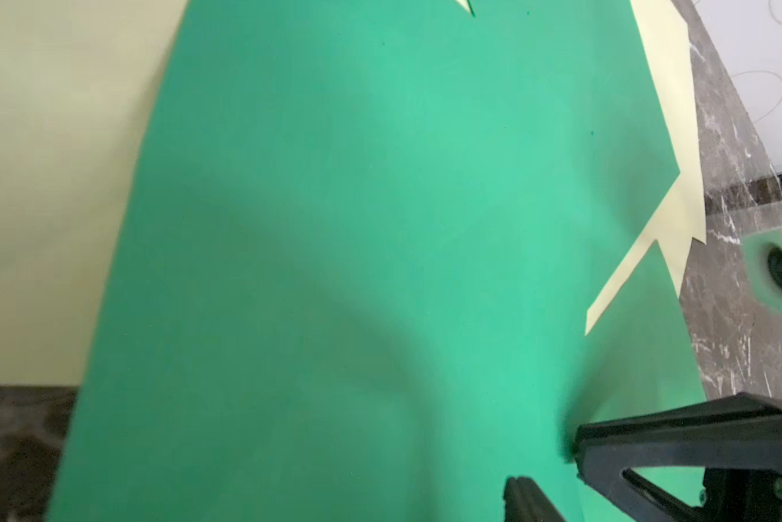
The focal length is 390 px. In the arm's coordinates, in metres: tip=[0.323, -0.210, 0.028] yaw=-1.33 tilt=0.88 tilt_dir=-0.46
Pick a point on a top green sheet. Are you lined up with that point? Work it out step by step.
Top green sheet: at (330, 228)
Where the gripper would land if lowered straight down: (359, 474)
Offset right in the image: about -0.013 m
Offset up in the image: about 0.065 m
Image right, in the arm's axes = (cos(yaw), sin(yaw)) = (cos(-1.33), sin(-1.33)) = (0.238, -0.971)
Image up, in the arm's axes = (-sin(yaw), cos(yaw)) = (0.971, 0.238)
Move = offset right * image right + offset up * image up = -0.013 * (0.238, -0.971) + 0.065 * (0.971, 0.238) = (0.060, 0.028) m
Target = tip + move = (0.323, -0.210) + (0.060, 0.028) = (0.383, -0.182) m
Distance to move = sqrt(0.060^2 + 0.028^2) = 0.066 m
Lined up (within 0.02 m)? 0.066 >= 0.02, so no
